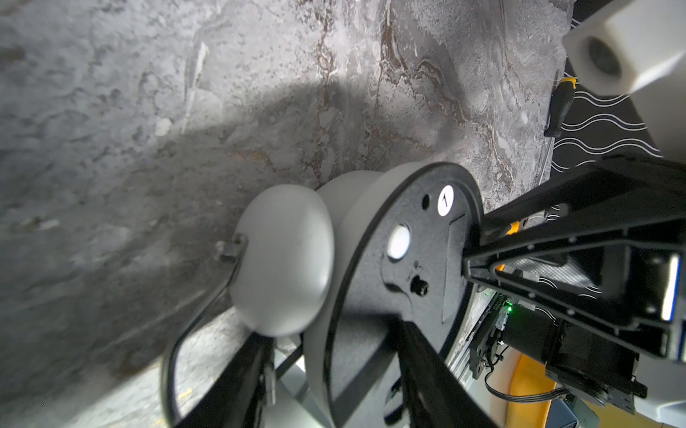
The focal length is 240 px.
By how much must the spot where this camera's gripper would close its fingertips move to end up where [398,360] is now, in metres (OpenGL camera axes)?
(0.025, -0.011, -0.005)

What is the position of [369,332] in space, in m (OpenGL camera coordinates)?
(0.011, -0.042, -0.083)

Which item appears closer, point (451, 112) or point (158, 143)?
point (158, 143)

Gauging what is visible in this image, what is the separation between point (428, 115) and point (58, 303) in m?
0.188

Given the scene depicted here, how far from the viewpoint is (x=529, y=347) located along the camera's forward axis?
1.155 feet

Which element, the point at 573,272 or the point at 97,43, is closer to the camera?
the point at 97,43

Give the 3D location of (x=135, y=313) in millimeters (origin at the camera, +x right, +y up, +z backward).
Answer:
(-66, -34, -78)

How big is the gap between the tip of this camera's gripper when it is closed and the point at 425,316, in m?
0.044

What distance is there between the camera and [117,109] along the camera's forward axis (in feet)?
0.220

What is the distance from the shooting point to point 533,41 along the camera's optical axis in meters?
0.264

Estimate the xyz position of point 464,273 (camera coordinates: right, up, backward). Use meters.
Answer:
(0.071, -0.038, -0.135)

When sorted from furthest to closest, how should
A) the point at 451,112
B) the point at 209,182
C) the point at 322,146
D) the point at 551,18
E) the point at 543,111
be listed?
1. the point at 543,111
2. the point at 551,18
3. the point at 451,112
4. the point at 322,146
5. the point at 209,182

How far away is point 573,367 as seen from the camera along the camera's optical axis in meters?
0.303

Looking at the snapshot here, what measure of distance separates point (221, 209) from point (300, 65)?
63 mm

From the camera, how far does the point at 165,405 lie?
0.088 meters

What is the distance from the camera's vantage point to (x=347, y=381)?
8.0 centimetres

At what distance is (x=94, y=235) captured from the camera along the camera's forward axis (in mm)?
69

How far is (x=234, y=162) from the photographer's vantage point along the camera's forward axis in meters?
0.089

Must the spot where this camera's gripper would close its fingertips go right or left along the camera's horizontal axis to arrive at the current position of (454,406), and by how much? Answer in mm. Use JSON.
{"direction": "right", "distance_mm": 28}

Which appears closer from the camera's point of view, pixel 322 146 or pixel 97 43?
pixel 97 43

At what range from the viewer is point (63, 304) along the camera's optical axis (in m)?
0.067

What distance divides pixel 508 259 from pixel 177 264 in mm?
158

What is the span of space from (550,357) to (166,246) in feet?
1.524

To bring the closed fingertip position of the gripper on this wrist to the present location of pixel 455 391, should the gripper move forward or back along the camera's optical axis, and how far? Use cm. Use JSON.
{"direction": "back", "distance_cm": 3.4}

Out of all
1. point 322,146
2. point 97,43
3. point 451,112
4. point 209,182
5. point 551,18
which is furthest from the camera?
point 551,18

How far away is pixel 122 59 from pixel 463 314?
183 mm
